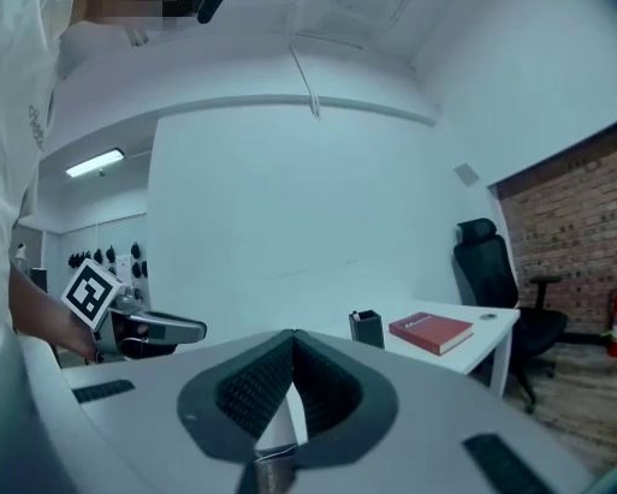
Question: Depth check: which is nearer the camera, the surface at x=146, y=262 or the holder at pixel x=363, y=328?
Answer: That's the holder at pixel x=363, y=328.

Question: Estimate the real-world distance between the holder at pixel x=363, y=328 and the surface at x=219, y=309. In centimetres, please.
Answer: 61.3 cm or so.

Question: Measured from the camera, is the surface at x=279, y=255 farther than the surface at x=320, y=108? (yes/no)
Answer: no

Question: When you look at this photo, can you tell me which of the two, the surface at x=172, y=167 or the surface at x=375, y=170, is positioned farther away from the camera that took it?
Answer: Looks like the surface at x=375, y=170.

